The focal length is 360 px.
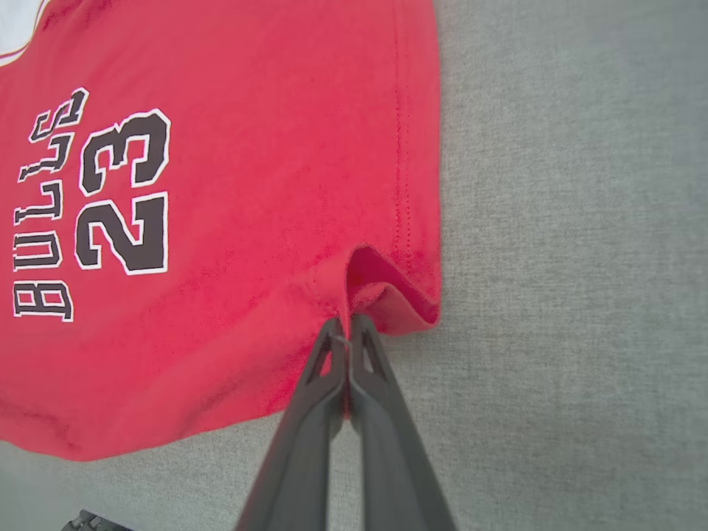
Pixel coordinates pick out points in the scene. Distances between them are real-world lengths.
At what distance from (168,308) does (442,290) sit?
13.7 cm

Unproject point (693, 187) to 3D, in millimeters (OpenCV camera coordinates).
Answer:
(107, -24, 116)

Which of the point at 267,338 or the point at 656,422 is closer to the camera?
the point at 656,422

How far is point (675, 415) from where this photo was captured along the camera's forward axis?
10.8cm

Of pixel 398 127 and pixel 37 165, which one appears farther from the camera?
pixel 37 165

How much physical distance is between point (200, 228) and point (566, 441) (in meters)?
0.174

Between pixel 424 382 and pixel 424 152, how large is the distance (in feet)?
0.285

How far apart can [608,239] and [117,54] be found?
27.7 cm

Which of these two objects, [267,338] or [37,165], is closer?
[267,338]

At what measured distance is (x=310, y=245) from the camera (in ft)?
0.515

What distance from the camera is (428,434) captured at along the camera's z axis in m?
0.129

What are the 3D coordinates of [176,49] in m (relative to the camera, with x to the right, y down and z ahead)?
(-0.097, -0.118, 0.203)

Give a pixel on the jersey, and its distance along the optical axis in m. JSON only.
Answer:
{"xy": [315, 187], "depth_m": 0.160}

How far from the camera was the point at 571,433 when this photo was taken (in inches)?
4.53

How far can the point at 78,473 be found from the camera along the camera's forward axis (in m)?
0.208

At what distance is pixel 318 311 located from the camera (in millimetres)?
129

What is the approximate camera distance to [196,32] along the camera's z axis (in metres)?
0.199

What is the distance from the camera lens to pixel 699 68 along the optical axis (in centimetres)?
12.1
